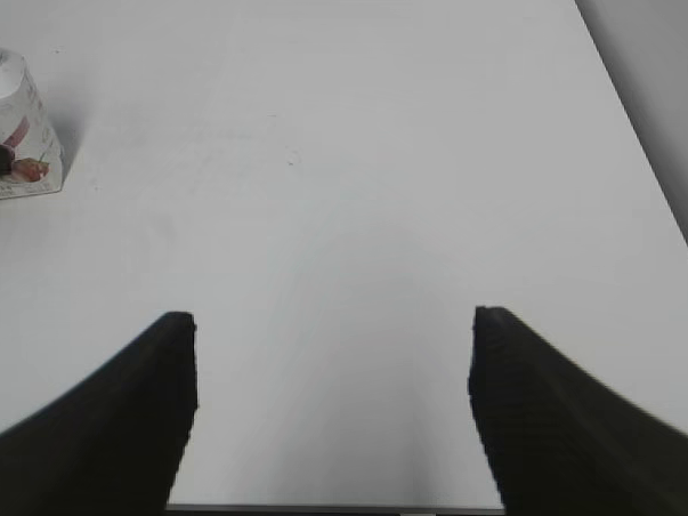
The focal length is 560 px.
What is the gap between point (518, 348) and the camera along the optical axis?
99 millimetres

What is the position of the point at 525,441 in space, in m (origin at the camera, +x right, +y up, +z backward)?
(0.030, -0.031, -0.096)

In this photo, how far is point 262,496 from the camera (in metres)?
0.331

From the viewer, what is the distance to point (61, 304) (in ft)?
1.313

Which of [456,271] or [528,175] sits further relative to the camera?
[528,175]

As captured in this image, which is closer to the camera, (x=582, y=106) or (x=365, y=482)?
(x=365, y=482)

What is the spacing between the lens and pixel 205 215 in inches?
17.89

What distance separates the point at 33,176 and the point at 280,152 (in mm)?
198

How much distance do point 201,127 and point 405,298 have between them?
25.6 centimetres

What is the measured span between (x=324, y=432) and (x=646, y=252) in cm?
29.3

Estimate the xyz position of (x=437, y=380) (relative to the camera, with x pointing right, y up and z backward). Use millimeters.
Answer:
(62, -81, -377)

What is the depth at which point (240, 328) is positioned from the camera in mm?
394

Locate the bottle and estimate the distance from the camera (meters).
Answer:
[9,125], 0.402 meters

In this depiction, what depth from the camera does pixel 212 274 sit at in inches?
16.52

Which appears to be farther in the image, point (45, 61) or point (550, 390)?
point (45, 61)

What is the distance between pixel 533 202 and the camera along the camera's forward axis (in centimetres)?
47.8

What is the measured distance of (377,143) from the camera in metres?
0.514

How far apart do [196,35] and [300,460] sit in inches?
18.44
